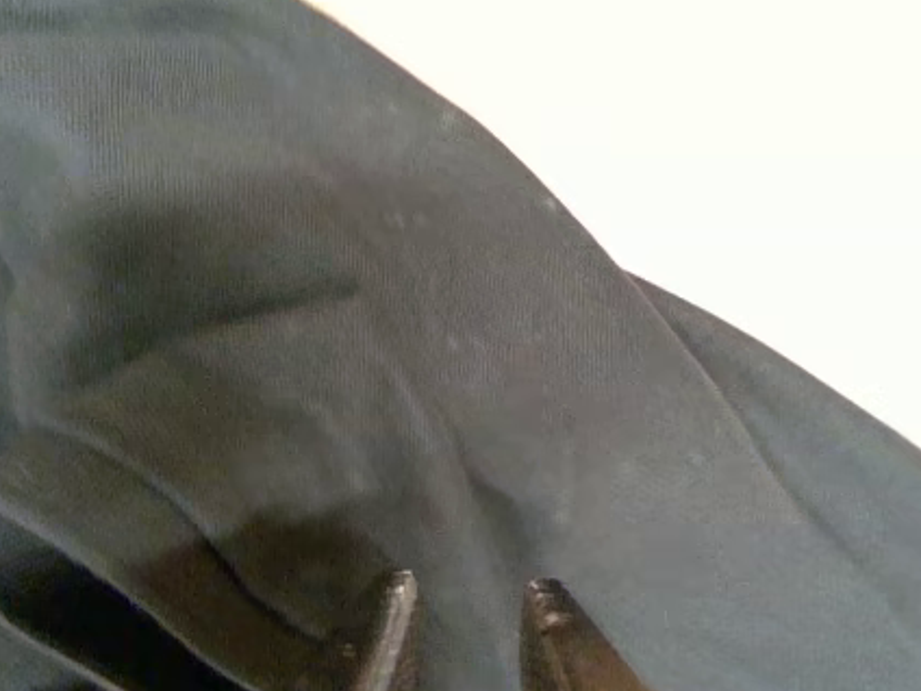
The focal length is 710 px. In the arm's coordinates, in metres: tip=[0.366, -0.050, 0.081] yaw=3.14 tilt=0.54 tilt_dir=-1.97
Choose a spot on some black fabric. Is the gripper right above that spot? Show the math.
Black fabric: at (257, 359)
Where the gripper would land: (398, 516)
Gap right in the image ≈ -0.032 m
Gap up in the image ≈ 0.036 m
Image right, in the arm's axes = (cos(yaw), sin(yaw)) = (cos(3.14), sin(3.14)) = (-1.000, 0.002)
Image up, in the arm's axes = (-sin(yaw), cos(yaw)) = (-0.002, -1.000)
Move = gap right × image right + gap up × image up = -0.032 × (-1.000, 0.002) + 0.036 × (-0.002, -1.000) = (0.032, -0.036) m
Goal = tip + move = (0.366, -0.050) + (0.032, -0.036) = (0.398, -0.086) m
Length of the move = √(0.032² + (-0.036)²) = 0.048 m
Lined up (within 0.02 m)? 0.048 ≥ 0.02, so no
